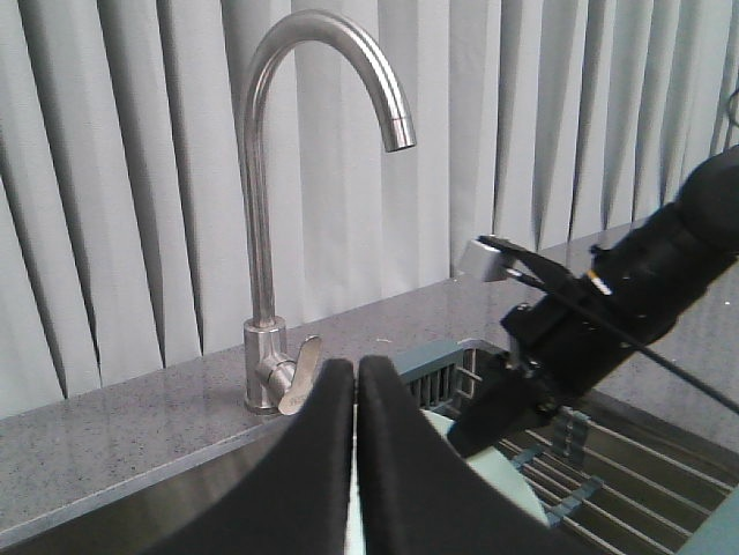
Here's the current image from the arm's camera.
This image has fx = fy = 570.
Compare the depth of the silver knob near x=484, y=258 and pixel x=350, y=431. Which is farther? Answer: The silver knob near x=484, y=258
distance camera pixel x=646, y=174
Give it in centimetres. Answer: 121.8 centimetres
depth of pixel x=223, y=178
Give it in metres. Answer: 0.654 metres
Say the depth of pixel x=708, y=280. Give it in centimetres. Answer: 33.4 centimetres
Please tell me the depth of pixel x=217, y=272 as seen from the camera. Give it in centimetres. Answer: 67.6 centimetres
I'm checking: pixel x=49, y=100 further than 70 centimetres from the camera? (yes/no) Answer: No
